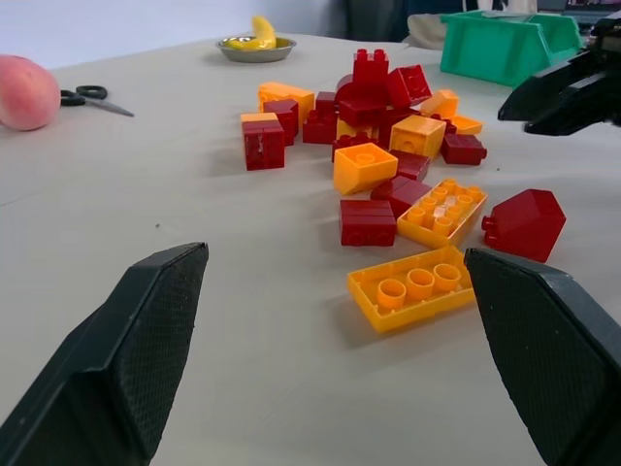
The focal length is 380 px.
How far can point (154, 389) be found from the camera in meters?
0.070

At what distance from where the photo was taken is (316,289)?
0.677 feet

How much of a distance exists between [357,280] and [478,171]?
0.201m

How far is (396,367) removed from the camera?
6.64 inches

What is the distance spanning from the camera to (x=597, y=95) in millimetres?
218

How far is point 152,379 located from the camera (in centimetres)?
6.9

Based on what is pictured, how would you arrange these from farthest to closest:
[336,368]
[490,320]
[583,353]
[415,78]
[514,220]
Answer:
[415,78] → [514,220] → [336,368] → [490,320] → [583,353]

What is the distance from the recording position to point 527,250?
0.225 meters

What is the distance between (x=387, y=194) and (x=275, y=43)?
0.546 meters

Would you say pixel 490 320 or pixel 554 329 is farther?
pixel 490 320

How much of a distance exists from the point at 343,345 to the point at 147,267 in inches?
4.71

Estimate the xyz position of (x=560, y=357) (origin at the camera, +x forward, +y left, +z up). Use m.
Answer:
(0.065, -0.043, -0.021)

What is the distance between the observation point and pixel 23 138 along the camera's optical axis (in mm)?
375

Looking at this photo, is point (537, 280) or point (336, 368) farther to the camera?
point (336, 368)

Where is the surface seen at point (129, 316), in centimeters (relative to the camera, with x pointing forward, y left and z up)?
(6.4, 3.0, -1.4)

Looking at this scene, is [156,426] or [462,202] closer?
[156,426]

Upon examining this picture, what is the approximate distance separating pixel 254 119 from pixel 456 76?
1.432 feet

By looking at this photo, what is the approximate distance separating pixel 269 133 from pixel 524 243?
19.7 centimetres

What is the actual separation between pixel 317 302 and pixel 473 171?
0.212 meters

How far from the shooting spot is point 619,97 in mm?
218

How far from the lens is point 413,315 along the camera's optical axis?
18.0 centimetres

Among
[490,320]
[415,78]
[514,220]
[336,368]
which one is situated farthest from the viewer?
[415,78]

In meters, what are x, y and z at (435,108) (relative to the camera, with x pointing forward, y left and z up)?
(0.369, -0.121, 0.122)
